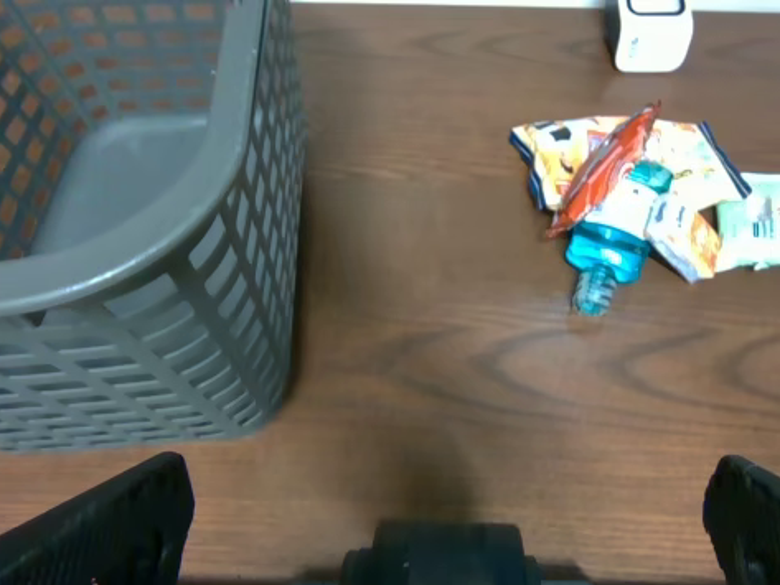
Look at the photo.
Robot, how far forward along the gripper's pointing direction is the bottle at (x=609, y=252) from your fingertips? Answer in mm. Just the number.
372

Which way should I jog the tool to line it up with the bottle at (x=609, y=252), left or right?
right

